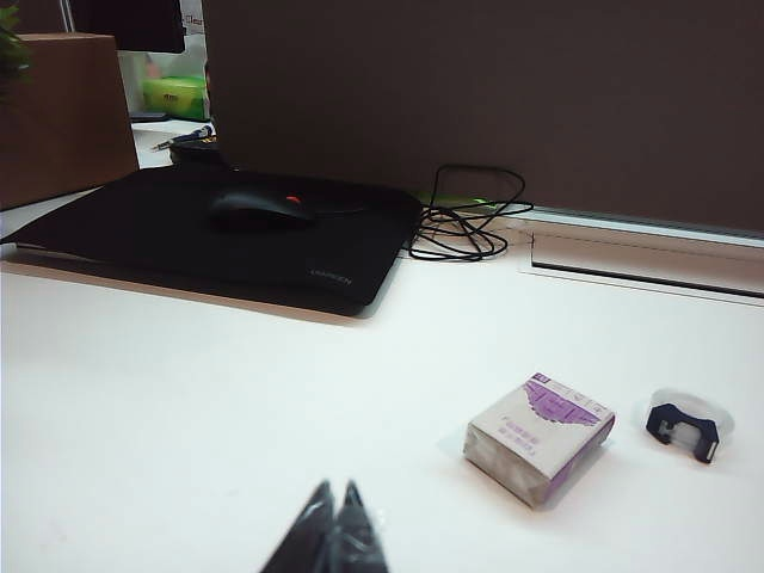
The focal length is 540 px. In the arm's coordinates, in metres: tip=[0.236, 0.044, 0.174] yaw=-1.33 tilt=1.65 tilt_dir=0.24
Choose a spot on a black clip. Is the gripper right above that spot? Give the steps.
Black clip: at (664, 417)
Going straight down, the gripper lands: below the image
Offset right in the image: about 0.182 m
Offset up in the image: about 0.201 m
Image right, in the arm's axes = (cos(yaw), sin(yaw)) = (cos(-1.33), sin(-1.33)) = (0.238, -0.971)
Image up, in the arm's axes = (-sin(yaw), cos(yaw)) = (0.971, 0.238)
Move = offset right * image right + offset up * image up = 0.182 * (0.238, -0.971) + 0.201 * (0.971, 0.238) = (0.238, -0.129) m
Goal = tip + move = (0.236, 0.044) + (0.238, -0.129) = (0.474, -0.085) m
Distance to move = sqrt(0.238^2 + (-0.129)^2) = 0.271 m
Lined up (within 0.02 m)? 0.271 >= 0.02, so no
